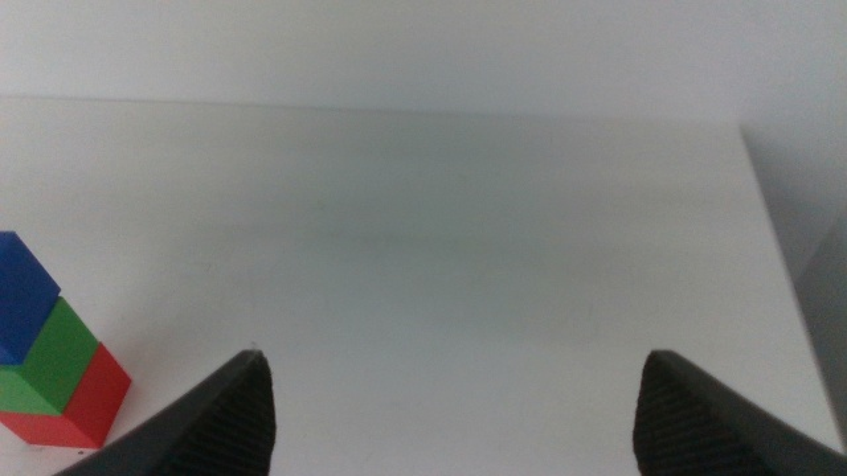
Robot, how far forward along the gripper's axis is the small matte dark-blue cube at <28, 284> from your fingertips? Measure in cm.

19.2 cm in the pointing direction.

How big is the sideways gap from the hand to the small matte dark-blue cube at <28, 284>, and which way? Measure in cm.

It comes to 22.0 cm left.

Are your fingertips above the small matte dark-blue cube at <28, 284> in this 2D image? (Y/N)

N.

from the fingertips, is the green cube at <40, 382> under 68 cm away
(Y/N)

Y

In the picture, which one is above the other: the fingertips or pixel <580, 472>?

In the picture, the fingertips are above pixel <580, 472>.

